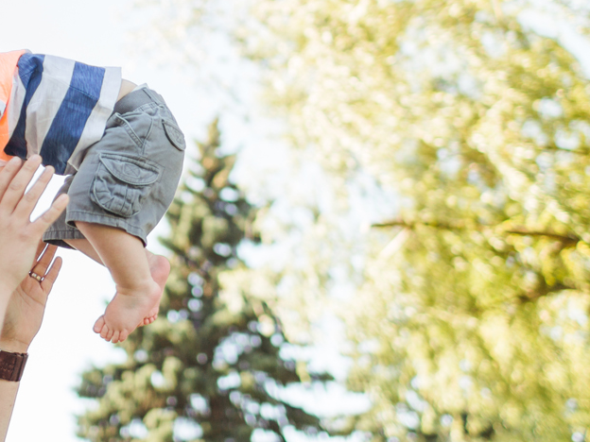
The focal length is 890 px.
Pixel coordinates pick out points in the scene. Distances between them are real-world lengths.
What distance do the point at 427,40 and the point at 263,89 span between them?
1.79 m

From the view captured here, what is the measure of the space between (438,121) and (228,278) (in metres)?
2.82

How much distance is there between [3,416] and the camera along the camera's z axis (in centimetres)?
187

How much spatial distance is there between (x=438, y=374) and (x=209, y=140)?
11.2m

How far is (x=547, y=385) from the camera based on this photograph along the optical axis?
8417 millimetres

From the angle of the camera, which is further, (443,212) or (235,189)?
(235,189)

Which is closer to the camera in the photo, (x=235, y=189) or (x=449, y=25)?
(x=449, y=25)

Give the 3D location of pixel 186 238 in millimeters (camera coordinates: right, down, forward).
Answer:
(-2132, 340, 17586)

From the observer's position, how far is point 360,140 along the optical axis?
8.42 metres

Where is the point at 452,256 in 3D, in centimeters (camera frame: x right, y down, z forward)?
(139, 30, 855)

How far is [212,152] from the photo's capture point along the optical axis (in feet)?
61.6

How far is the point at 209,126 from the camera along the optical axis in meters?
18.7

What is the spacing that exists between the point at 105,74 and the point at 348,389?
6.69 m

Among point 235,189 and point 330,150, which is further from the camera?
point 235,189

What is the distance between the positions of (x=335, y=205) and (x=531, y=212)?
179 cm

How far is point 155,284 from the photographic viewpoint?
2.14 m

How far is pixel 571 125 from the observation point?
8.11 metres

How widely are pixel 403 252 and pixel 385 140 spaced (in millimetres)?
1091

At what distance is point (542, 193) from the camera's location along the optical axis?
7588 millimetres

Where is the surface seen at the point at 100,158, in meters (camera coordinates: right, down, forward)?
(-0.43, -0.14, 1.95)

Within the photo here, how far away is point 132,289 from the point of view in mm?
2067
